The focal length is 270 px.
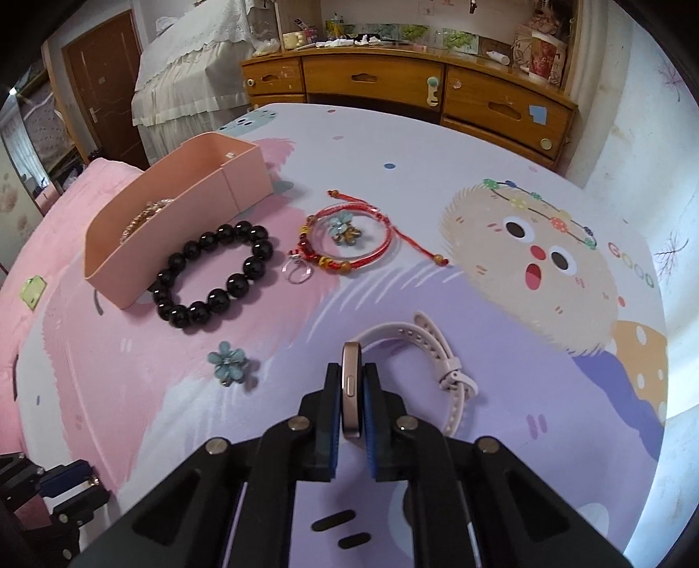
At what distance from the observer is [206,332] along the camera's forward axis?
5.91 inches

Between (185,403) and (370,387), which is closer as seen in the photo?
(370,387)

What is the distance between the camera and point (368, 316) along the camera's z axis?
0.490 feet

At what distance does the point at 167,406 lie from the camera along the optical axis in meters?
0.12

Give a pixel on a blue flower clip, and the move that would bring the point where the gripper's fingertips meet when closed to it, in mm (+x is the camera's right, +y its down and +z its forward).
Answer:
[227, 361], offset (-66, -5, 0)

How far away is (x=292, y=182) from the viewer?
225 millimetres

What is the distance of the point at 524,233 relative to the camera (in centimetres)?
17.8

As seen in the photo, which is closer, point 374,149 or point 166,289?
point 166,289

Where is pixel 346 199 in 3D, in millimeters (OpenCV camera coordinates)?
(-3, -82, 204)

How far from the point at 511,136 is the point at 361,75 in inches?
18.38

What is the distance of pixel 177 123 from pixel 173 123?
4.4cm

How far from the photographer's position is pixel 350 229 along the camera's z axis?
0.591 ft

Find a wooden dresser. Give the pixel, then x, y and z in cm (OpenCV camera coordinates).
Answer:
(393,83), at (12.2, -62.0, 56.8)

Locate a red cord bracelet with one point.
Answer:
(372, 259)

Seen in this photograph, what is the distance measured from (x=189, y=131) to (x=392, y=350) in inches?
63.78

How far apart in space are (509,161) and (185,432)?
15.28 inches

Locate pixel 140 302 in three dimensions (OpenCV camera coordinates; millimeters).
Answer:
(-170, 1, 167)

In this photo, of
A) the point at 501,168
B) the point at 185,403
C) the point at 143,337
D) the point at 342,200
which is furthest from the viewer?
the point at 501,168

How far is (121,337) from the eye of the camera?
151 millimetres

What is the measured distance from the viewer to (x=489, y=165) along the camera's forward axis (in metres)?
0.23

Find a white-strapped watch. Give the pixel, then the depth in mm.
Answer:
[351, 384], 100 mm
